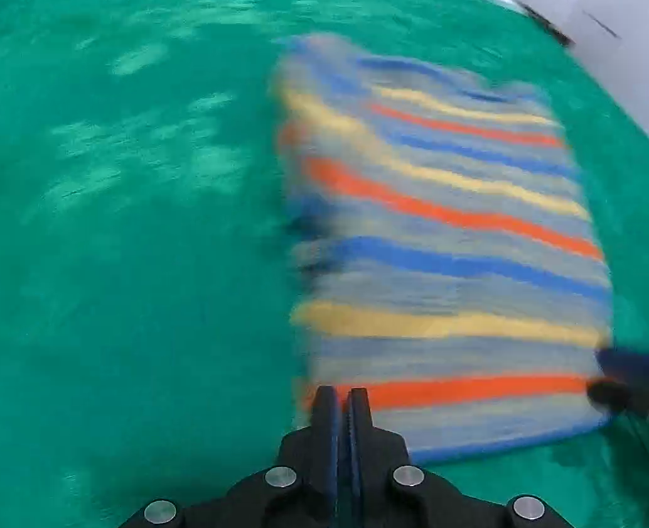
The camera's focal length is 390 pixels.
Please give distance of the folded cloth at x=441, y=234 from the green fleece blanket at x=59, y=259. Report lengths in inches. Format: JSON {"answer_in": 5.0}
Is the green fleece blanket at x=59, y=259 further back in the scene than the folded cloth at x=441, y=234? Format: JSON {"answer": false}
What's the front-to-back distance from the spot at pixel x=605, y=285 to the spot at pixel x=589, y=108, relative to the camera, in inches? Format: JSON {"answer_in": 8.4}
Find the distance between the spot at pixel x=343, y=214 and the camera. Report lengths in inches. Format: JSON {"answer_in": 5.0}
